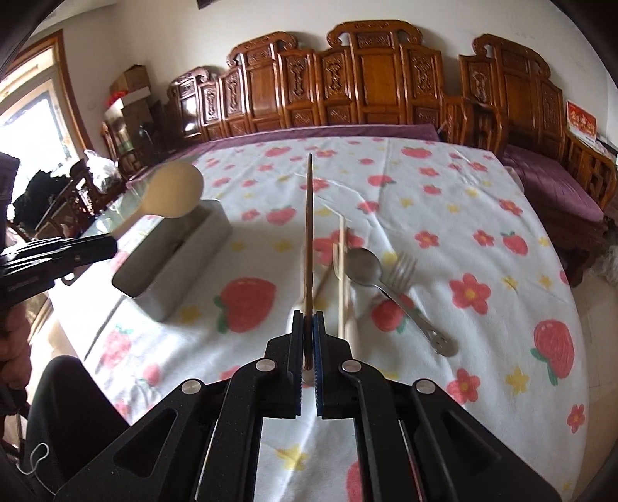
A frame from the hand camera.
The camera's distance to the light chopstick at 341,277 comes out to 26.8 cm.
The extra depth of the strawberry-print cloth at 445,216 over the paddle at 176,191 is 12.7 cm.
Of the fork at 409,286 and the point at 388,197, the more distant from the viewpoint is the point at 388,197.
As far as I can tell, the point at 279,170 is 53.1 cm from the camera.
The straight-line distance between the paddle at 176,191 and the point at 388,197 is 32.3 cm.
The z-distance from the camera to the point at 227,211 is 44.0 cm.
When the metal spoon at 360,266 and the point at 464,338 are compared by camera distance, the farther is the metal spoon at 360,266.
